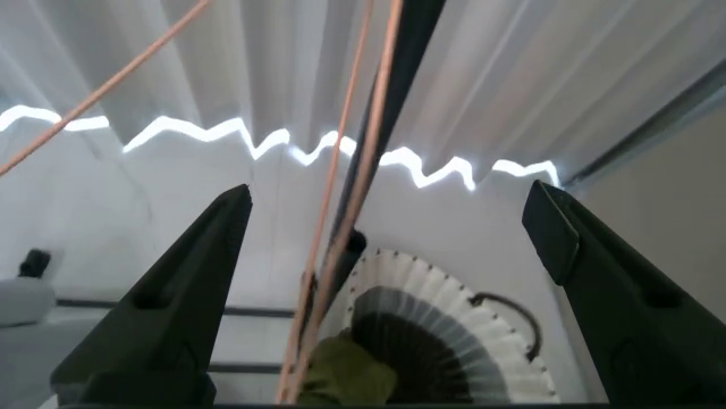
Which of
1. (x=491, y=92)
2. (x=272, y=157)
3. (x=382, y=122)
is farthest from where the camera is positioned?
(x=272, y=157)

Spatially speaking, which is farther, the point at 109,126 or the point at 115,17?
the point at 109,126

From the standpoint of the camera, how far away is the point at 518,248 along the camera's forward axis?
1310mm

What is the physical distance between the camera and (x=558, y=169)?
4.591 ft

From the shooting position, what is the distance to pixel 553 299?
124.9cm

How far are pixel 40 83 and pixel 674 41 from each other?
169.2cm

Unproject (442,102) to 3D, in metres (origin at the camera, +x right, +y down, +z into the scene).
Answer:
(0.248, -0.313, 1.118)

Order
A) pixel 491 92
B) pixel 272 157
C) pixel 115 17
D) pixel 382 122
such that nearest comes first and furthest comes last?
pixel 382 122
pixel 115 17
pixel 491 92
pixel 272 157

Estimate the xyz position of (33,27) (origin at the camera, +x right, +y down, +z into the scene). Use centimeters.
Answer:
(-78.8, -42.9, 87.4)

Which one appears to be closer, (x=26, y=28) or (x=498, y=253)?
(x=26, y=28)

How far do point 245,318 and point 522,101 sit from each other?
3.322 feet

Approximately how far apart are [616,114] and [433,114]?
55.9 centimetres

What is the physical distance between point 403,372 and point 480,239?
1.815 ft

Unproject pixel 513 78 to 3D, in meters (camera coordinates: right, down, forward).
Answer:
(0.420, -0.352, 1.014)

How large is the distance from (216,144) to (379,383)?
0.994m

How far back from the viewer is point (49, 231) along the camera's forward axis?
3.389 feet

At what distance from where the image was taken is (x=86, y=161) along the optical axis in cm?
113.9

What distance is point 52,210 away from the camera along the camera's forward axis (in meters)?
1.058

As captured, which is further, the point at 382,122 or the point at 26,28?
the point at 26,28

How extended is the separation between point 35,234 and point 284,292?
2.336ft

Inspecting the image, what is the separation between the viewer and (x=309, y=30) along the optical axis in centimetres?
88.3

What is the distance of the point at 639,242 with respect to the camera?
103.7cm

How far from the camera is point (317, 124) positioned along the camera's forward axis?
116.5 centimetres
